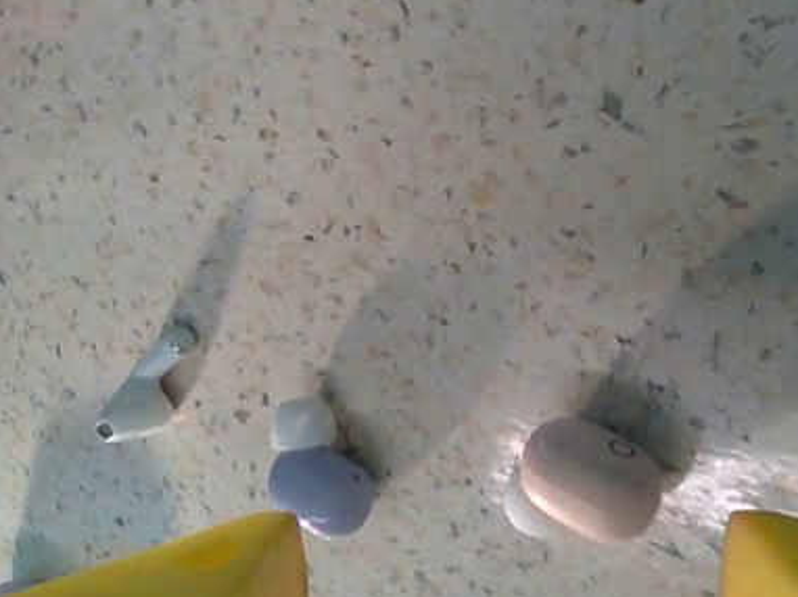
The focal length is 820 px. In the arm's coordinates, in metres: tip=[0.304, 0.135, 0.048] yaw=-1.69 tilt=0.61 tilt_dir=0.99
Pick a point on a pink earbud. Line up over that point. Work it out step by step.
Pink earbud: pixel (596, 476)
Spot straight below the gripper: (614, 460)
Error right in the image: about -0.002 m
Error up in the image: about -0.002 m
Image right, in the arm's axes = (cos(yaw), sin(yaw)) = (cos(-1.69), sin(-1.69)) = (-0.119, -0.993)
Image up, in the arm's axes = (-sin(yaw), cos(yaw)) = (0.993, -0.119)
Move = error right * image right + error up * image up = -0.002 * (-0.119, -0.993) + (-0.002) * (0.993, -0.119) = (-0.002, 0.002) m
Goal = tip + move = (0.304, 0.135) + (-0.002, 0.002) = (0.302, 0.137) m
Distance to move = sqrt((-0.002)^2 + 0.002^2) = 0.003 m
Already lined up (within 0.02 m)? 0.003 < 0.02, so yes
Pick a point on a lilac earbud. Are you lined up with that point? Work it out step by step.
Lilac earbud: pixel (320, 481)
Spot straight below the gripper: (614, 460)
Error right in the image: about -0.058 m
Error up in the image: about -0.018 m
Image right, in the arm's axes = (cos(yaw), sin(yaw)) = (cos(-1.69), sin(-1.69)) = (-0.119, -0.993)
Image up, in the arm's axes = (-sin(yaw), cos(yaw)) = (0.993, -0.119)
Move = error right * image right + error up * image up = -0.058 * (-0.119, -0.993) + (-0.018) * (0.993, -0.119) = (-0.011, 0.060) m
Goal = tip + move = (0.304, 0.135) + (-0.011, 0.060) = (0.293, 0.195) m
Distance to move = sqrt((-0.011)^2 + 0.060^2) = 0.061 m
Lined up (within 0.02 m)? 0.061 >= 0.02, so no
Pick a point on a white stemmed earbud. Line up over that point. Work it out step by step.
White stemmed earbud: pixel (145, 406)
Spot straight below the gripper: (614, 460)
Error right in the image: about -0.116 m
Error up in the image: about -0.017 m (as if seen from straight overhead; perspective puts the point's pixel above the landing spot)
Image right, in the arm's axes = (cos(yaw), sin(yaw)) = (cos(-1.69), sin(-1.69)) = (-0.119, -0.993)
Image up, in the arm's axes = (-sin(yaw), cos(yaw)) = (0.993, -0.119)
Move = error right * image right + error up * image up = -0.116 * (-0.119, -0.993) + (-0.017) * (0.993, -0.119) = (-0.003, 0.117) m
Goal = tip + move = (0.304, 0.135) + (-0.003, 0.117) = (0.301, 0.252) m
Distance to move = sqrt((-0.003)^2 + 0.117^2) = 0.117 m
Already lined up (within 0.02 m)? 0.117 >= 0.02, so no
